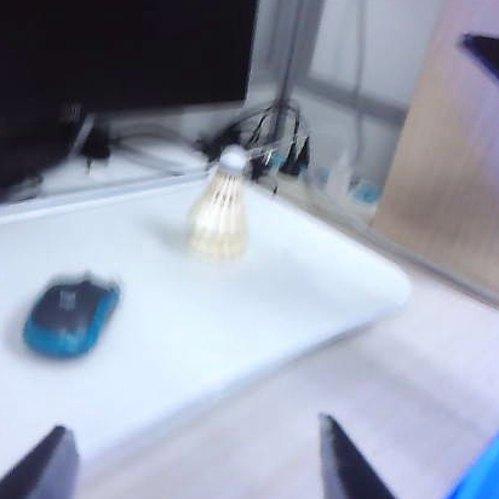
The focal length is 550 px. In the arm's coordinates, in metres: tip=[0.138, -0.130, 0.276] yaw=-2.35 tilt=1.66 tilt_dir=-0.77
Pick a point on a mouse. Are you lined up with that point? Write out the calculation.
Mouse: at (68, 316)
Where the gripper would land if lowered straight down: below the picture
Error right in the picture: about -0.099 m
Error up in the picture: about 0.264 m
Picture right, in the arm's axes = (cos(yaw), sin(yaw)) = (cos(-2.35), sin(-2.35)) = (-0.703, -0.711)
Picture up, in the arm's axes = (-sin(yaw), cos(yaw)) = (0.711, -0.703)
Move = error right * picture right + error up * picture up = -0.099 * (-0.703, -0.711) + 0.264 * (0.711, -0.703) = (0.257, -0.115) m
New position = tip + move = (0.138, -0.130) + (0.257, -0.115) = (0.395, -0.245) m
Distance to move = sqrt(0.257^2 + (-0.115)^2) = 0.282 m
Lined up (within 0.02 m)? 0.282 >= 0.02, so no
